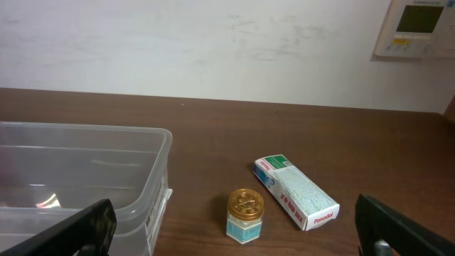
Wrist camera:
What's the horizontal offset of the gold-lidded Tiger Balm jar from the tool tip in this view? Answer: Right by 21 mm.
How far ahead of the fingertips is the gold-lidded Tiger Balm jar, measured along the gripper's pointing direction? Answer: About 122 mm.
